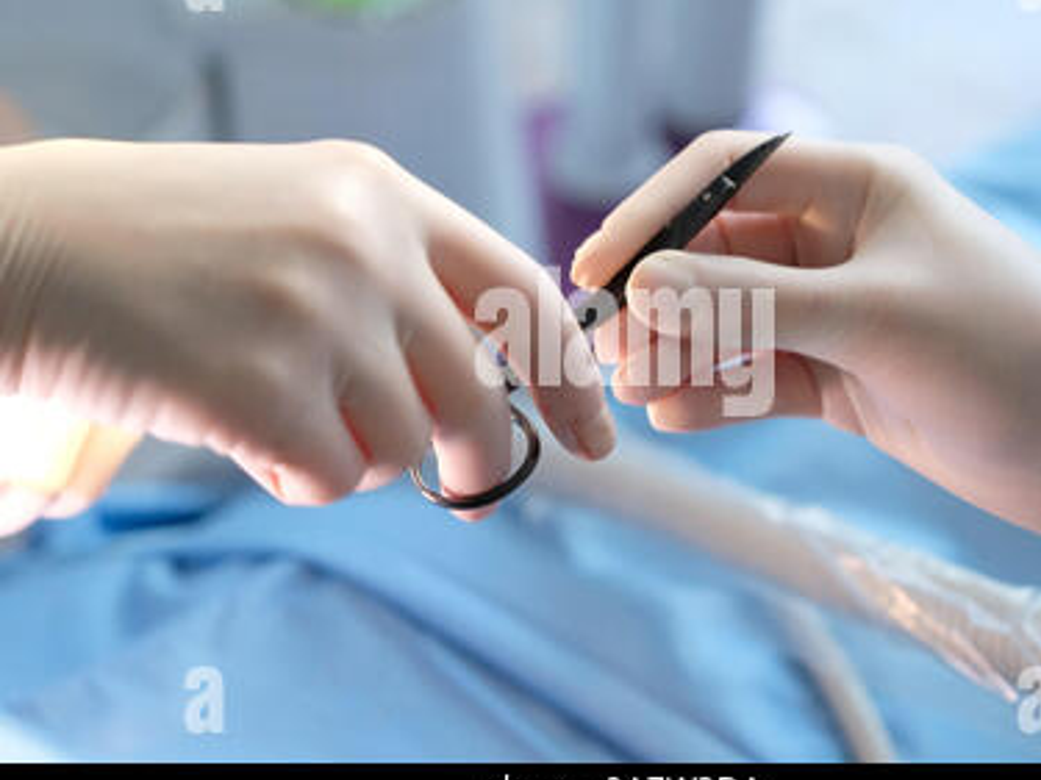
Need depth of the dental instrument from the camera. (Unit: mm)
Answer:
476 millimeters
